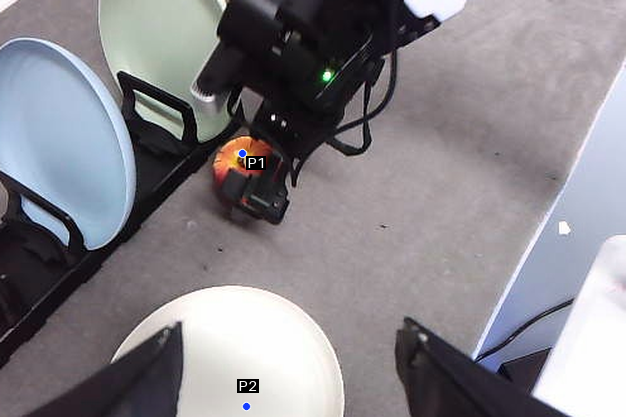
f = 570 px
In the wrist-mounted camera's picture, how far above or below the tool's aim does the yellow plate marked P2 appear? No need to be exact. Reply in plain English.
That's 0.24 meters down, gripper frame.

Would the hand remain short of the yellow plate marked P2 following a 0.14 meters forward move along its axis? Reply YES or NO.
YES

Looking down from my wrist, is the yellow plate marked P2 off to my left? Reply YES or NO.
YES

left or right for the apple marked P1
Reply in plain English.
Looks like left.

